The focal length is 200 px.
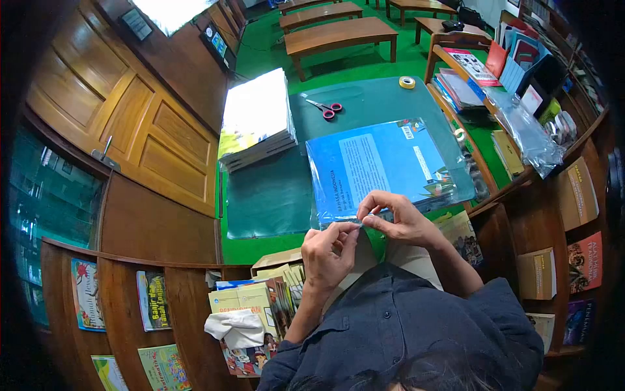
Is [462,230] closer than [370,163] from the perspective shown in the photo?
No

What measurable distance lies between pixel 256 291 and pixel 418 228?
455mm

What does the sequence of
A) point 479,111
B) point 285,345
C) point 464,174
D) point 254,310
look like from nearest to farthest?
1. point 285,345
2. point 464,174
3. point 254,310
4. point 479,111

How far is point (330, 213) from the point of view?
39.5 cm

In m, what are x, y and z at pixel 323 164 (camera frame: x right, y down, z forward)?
(0.017, -0.074, 0.440)

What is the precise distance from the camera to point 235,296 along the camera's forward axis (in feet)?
1.65

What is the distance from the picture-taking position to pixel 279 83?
1.671ft

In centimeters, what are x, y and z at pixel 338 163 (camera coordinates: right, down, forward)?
(5.1, -7.5, 43.4)

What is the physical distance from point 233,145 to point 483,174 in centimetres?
96.4

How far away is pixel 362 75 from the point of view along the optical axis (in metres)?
1.51

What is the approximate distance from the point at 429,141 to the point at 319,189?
10.98 inches

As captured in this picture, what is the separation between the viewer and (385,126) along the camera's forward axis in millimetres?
435

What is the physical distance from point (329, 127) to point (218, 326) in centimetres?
64.2

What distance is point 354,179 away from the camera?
415mm

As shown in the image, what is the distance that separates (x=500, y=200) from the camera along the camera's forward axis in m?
0.59

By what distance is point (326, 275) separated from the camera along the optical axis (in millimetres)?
278

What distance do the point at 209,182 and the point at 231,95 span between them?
0.95 m

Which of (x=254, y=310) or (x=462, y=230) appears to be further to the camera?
(x=462, y=230)

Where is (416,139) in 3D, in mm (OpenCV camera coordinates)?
(234, -136, 408)

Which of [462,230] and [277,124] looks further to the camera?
[462,230]

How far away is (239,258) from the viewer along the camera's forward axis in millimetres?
1235

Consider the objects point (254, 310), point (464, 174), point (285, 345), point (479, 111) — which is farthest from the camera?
point (479, 111)

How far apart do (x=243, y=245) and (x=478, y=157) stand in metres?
1.45
